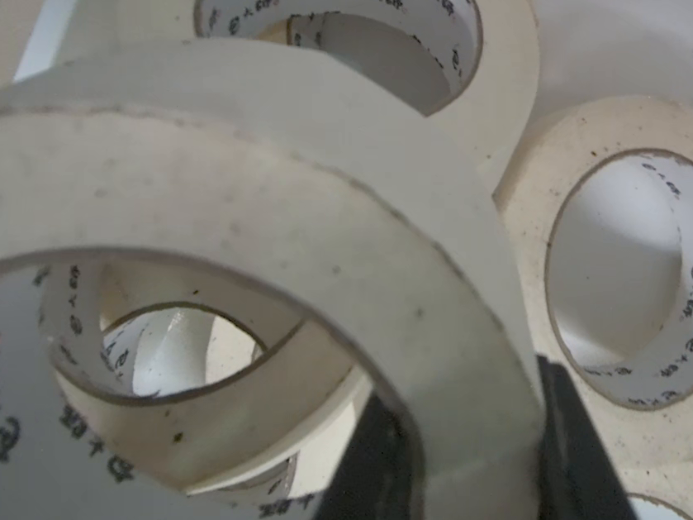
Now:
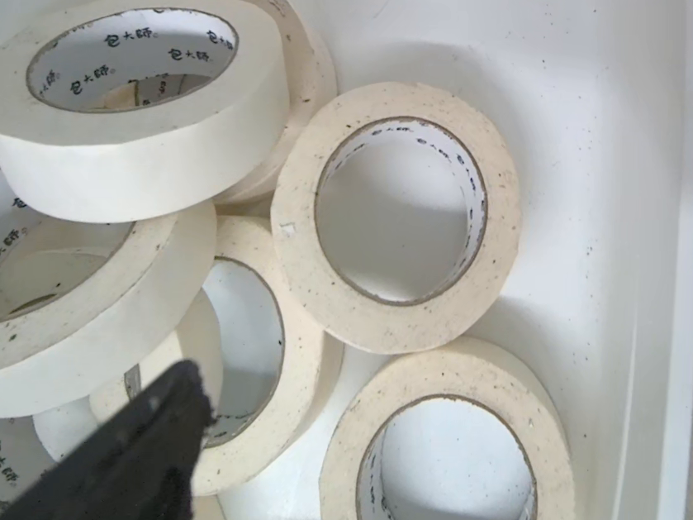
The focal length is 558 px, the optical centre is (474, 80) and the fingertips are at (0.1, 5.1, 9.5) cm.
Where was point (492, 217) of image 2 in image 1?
out of view
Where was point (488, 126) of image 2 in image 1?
out of view
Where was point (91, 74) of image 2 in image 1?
[252, 7]
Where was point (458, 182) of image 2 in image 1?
[678, 221]
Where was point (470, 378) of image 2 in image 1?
[681, 485]
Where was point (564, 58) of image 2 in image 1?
out of view
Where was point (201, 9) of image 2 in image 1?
out of view
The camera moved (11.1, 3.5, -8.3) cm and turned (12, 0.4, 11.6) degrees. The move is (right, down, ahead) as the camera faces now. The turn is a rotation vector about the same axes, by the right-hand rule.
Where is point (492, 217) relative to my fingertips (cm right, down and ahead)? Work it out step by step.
Match in image 1: out of view, so can't triangulate
Depth by eye ≈ 27.2 cm
Right of the camera ≈ 0.9 cm
Down from the camera ≈ 6.2 cm
Offset = (right, down, depth) - fingertips = (0.9, 6.2, 27.2) - (0.1, 5.1, 9.5) = (0.8, 1.1, 17.7) cm
Would closing now pinch that exact spot? no
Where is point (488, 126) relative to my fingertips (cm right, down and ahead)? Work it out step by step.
Match in image 1: out of view, so can't triangulate
Depth by eye ≈ 28.8 cm
Right of the camera ≈ 0.7 cm
Down from the camera ≈ 2.2 cm
Offset = (right, down, depth) - fingertips = (0.7, 2.2, 28.8) - (0.1, 5.1, 9.5) = (0.6, -2.9, 19.3) cm
Would closing now pinch that exact spot? no
